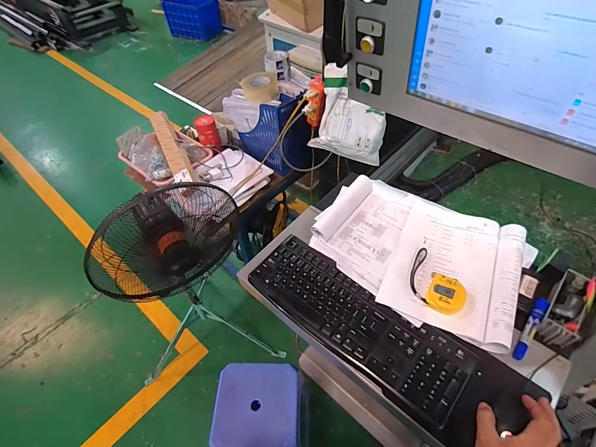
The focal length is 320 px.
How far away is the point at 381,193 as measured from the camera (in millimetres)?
839

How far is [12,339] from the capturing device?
2.000 meters

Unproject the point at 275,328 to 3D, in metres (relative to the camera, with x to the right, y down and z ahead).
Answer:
(-0.121, 0.575, 1.749)

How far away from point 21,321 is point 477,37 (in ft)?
9.017

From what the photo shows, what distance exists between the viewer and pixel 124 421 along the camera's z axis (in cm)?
154.9

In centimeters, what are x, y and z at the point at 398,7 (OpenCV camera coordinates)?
(16.5, -35.4, 53.4)

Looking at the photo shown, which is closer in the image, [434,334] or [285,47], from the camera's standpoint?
[434,334]

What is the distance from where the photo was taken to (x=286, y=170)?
1.406 m

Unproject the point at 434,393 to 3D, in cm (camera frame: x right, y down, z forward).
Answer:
(23.0, 28.4, 52.8)

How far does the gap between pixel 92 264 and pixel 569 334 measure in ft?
3.451

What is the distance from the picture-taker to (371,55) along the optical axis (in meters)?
0.624

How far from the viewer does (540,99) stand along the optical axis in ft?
1.641

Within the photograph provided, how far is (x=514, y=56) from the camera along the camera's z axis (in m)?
0.483

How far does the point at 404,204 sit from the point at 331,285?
30.1 cm

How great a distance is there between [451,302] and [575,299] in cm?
24.9

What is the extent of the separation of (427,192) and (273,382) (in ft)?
5.825

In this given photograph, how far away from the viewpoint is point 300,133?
125.6 centimetres

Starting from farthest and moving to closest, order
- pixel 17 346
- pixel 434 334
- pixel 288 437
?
pixel 17 346, pixel 288 437, pixel 434 334

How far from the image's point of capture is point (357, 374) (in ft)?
1.909

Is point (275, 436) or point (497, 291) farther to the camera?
point (275, 436)

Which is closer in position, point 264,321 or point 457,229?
point 457,229

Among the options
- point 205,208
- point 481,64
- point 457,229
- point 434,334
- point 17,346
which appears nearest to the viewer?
point 481,64

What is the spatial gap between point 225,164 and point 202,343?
3.421ft
